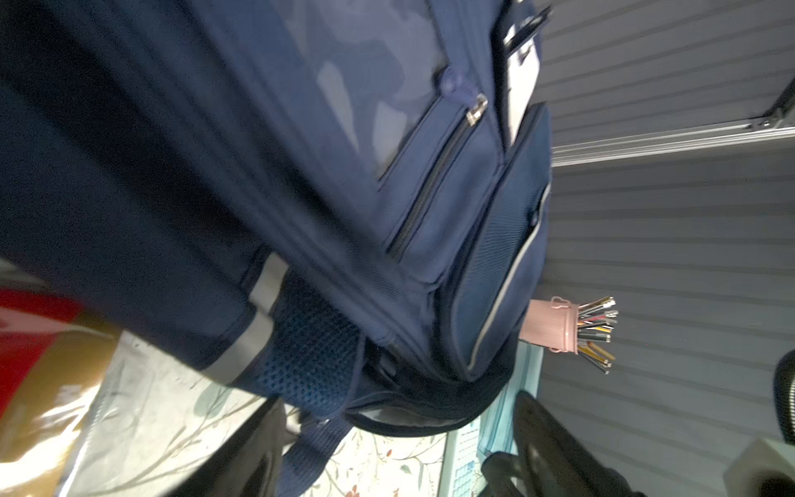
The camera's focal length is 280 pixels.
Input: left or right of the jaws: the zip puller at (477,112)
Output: right
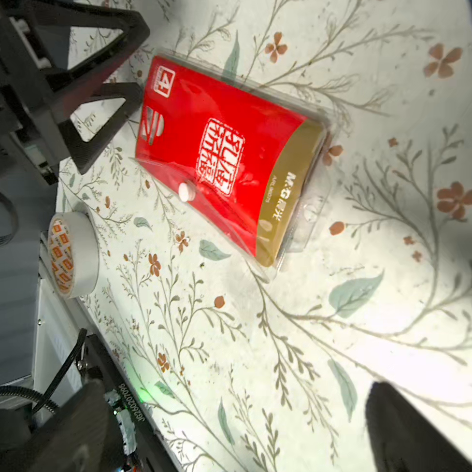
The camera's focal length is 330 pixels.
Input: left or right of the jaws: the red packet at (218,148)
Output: left
